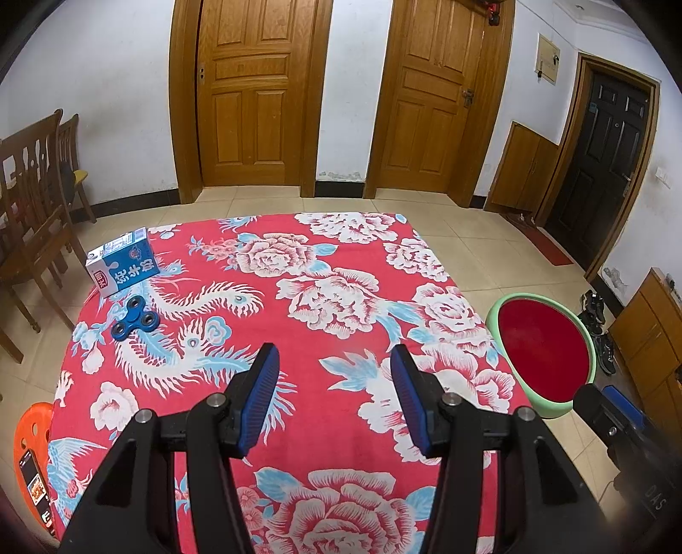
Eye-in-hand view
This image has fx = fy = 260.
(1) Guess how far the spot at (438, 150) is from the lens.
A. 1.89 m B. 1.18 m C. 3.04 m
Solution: A
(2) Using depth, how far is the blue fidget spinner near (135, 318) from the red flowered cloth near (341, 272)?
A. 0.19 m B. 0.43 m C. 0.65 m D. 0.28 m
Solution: D
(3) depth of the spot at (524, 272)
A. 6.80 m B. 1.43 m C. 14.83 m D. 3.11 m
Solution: B
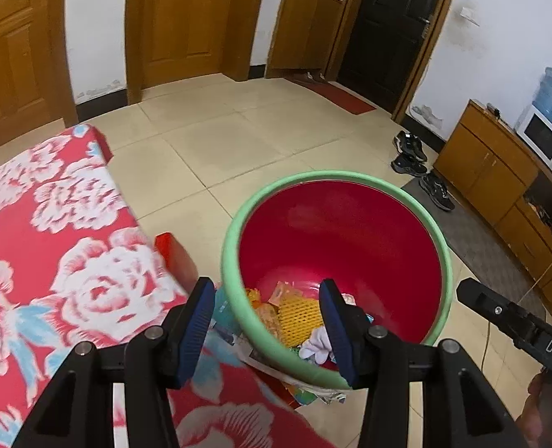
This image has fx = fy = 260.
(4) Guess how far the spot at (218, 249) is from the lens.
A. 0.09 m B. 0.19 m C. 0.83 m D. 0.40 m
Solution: C
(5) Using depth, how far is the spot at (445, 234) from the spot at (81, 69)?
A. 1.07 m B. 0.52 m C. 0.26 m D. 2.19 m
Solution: D
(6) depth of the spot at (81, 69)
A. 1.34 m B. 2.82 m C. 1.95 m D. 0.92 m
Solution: D
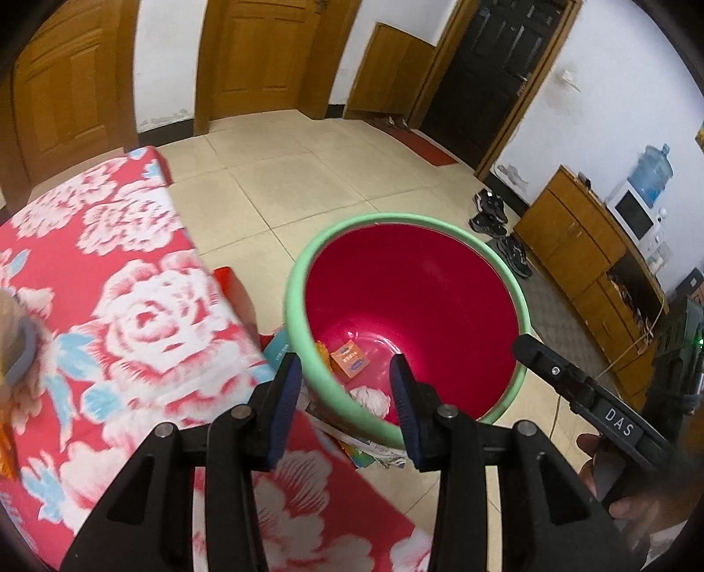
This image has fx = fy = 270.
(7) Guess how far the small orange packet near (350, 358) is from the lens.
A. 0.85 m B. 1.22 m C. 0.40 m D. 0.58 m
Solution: C
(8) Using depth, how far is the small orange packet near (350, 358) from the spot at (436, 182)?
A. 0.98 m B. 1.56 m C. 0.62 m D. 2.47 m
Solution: B
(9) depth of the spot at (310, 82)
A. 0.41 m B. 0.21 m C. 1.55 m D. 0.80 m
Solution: C
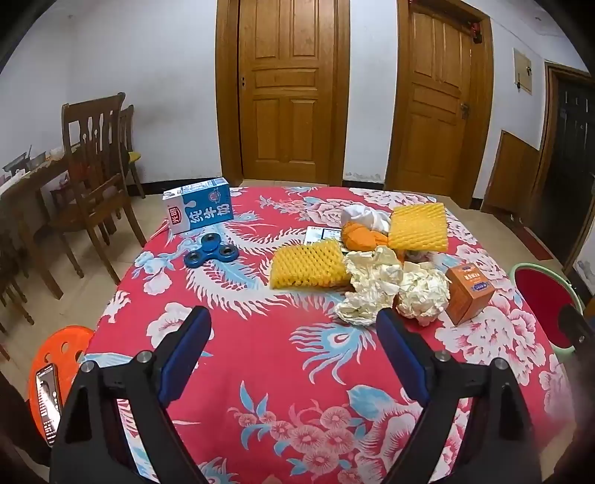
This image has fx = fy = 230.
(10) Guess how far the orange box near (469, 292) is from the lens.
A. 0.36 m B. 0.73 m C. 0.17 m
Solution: C
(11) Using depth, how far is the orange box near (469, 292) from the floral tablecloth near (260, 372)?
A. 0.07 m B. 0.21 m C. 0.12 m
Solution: B
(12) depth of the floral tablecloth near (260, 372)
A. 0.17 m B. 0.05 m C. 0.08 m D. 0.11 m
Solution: A
